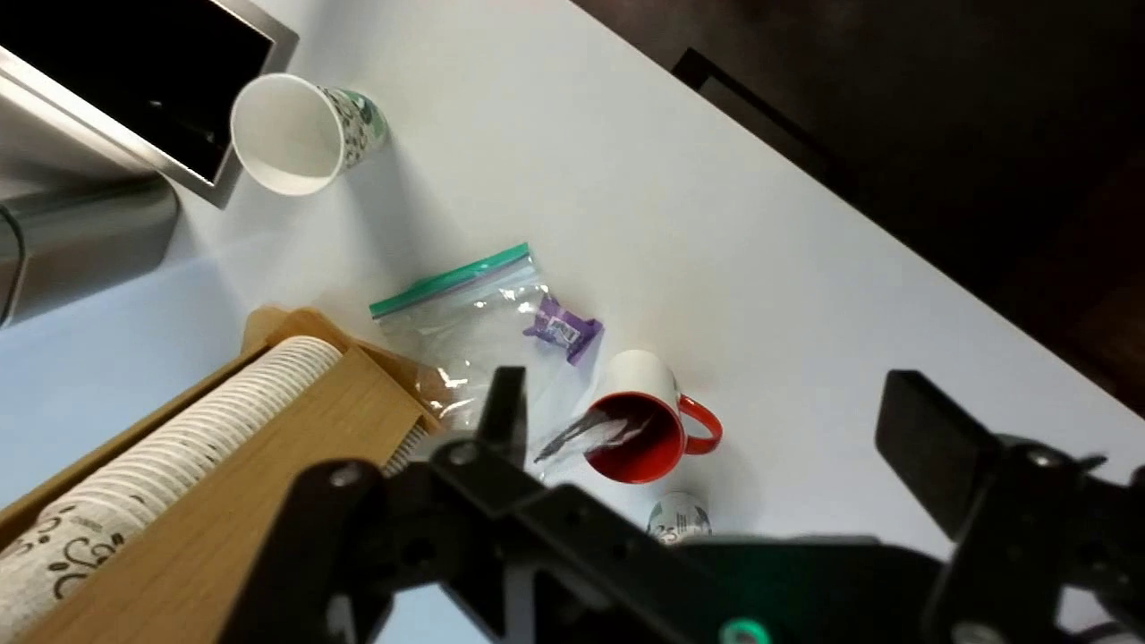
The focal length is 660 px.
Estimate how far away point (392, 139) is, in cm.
59.5
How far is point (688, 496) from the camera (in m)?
0.678
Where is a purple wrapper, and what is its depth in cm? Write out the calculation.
Pixel: (564, 329)
Edges: (535, 313), (591, 346)
Apparent size = sqrt((591 - 535)^2 + (346 - 313)^2) = 65 px
True size ≈ 6.2 cm
Depth = focal length * true size / apparent size = 660 * 6.2 / 65 = 63.0 cm
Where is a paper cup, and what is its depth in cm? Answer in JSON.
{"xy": [679, 518], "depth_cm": 63.8}
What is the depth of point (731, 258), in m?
0.593
